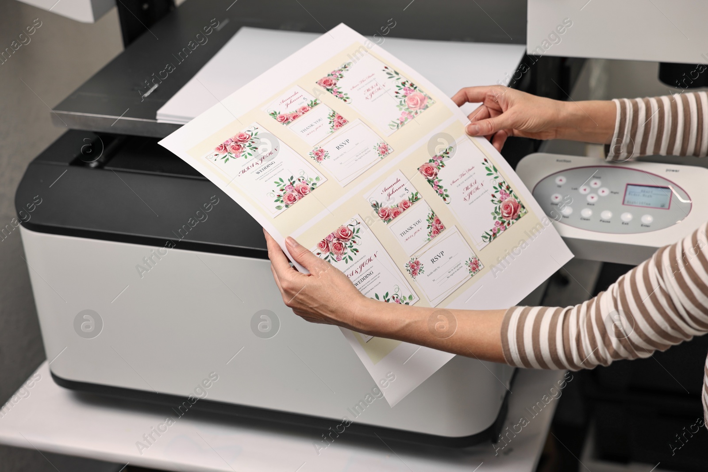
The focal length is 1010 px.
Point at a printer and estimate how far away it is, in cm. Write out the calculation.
Location: (203, 304)
Opposite edges: (16, 201), (494, 438)
Size in the image = √((494 - 16)² + (438 - 201)²) = 534 px
Actual size ≈ 71.0 cm
Depth = focal length · actual size / size in the image = 1010 · 71.0 / 534 = 134.3 cm
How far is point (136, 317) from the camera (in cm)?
136.2
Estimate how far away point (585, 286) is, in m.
1.77
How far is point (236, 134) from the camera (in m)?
1.24
